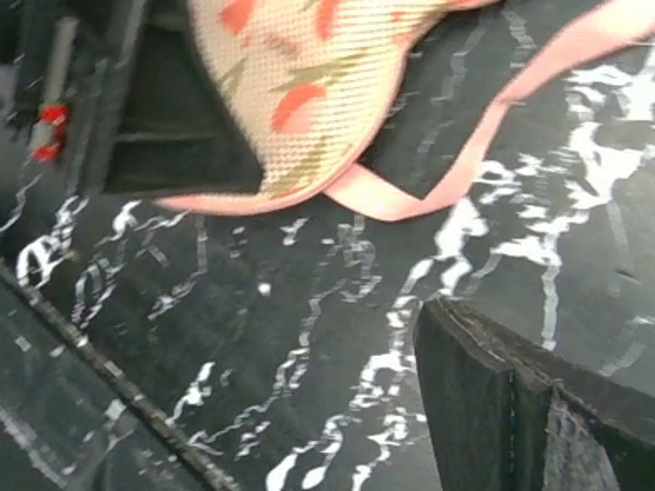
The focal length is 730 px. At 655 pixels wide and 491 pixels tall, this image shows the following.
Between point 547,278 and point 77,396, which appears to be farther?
point 77,396

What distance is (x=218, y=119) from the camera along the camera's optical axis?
0.259 meters

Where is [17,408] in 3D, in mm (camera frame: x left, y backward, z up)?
(196, -438, -103)

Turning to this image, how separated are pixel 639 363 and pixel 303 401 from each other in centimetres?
15.6

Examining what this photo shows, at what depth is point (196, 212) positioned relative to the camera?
0.397 meters

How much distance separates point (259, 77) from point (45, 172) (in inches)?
6.95

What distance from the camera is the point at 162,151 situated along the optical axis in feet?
0.828

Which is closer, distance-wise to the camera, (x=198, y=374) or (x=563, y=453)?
(x=563, y=453)

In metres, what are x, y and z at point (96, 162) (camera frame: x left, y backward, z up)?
(0.075, -0.226, 0.027)

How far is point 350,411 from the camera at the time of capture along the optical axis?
36.8cm

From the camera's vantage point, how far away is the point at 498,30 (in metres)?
0.346

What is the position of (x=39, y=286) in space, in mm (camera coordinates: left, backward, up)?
(179, -433, -25)

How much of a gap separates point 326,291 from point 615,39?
17.5 cm

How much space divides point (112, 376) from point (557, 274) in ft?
0.821

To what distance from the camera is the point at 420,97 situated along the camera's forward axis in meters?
0.358

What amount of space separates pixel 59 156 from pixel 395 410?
0.204 meters

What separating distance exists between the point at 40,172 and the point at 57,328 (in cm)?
9.7

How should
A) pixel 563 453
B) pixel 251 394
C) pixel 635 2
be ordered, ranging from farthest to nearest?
1. pixel 251 394
2. pixel 635 2
3. pixel 563 453

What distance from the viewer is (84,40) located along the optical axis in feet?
0.760

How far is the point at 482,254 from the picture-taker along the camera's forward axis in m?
0.348

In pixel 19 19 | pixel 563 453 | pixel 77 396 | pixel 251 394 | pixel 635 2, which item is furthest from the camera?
pixel 77 396

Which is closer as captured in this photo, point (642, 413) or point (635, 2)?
point (642, 413)

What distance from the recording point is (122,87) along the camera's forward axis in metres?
0.218
